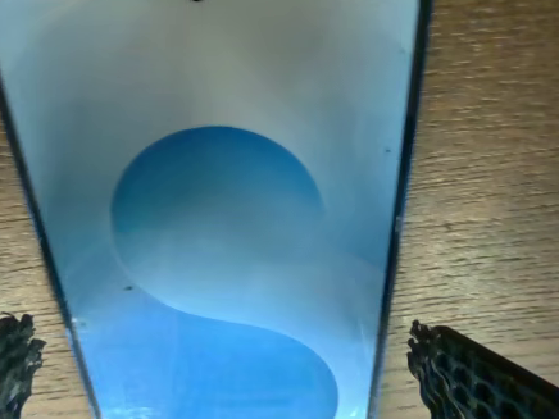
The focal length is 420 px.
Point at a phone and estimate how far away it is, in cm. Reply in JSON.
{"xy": [208, 86], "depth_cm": 8.2}
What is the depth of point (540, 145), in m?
0.089
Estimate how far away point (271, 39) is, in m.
0.079
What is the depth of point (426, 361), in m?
0.107
